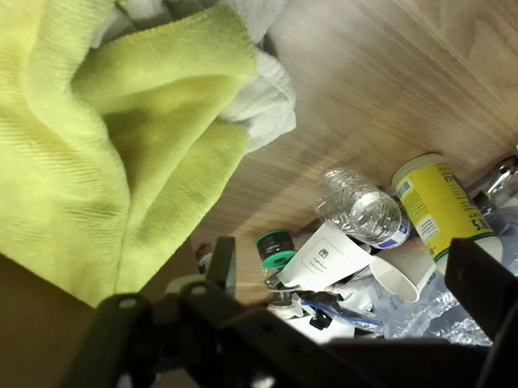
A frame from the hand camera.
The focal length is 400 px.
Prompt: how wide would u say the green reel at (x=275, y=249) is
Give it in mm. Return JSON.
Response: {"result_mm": 45}

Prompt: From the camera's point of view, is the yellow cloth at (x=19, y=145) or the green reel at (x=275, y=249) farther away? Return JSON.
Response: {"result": "green reel"}

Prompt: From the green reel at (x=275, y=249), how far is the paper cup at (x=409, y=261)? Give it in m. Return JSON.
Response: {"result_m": 0.217}

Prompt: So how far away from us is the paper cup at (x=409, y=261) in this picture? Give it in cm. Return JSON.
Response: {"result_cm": 57.4}

